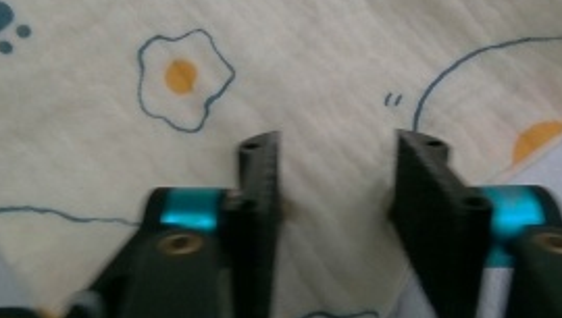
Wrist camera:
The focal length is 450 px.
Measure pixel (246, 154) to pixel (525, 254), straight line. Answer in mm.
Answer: 53 mm
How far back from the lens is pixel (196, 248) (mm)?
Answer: 68 mm
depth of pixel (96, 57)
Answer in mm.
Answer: 120 mm
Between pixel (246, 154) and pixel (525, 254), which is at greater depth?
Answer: pixel (246, 154)
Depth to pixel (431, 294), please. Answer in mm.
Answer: 81 mm
